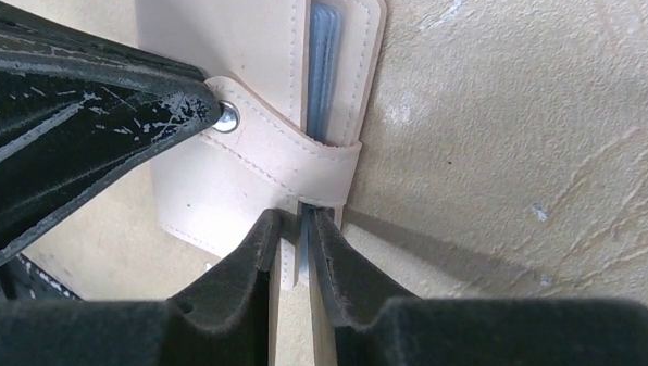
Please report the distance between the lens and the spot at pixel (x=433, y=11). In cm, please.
11.4 cm.
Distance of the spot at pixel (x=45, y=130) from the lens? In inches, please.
4.4 in.
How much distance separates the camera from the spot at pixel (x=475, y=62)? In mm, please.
114 mm.
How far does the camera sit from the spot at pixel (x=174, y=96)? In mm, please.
122 mm.
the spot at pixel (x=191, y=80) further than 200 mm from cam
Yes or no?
No.
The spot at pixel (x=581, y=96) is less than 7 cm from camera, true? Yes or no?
No.
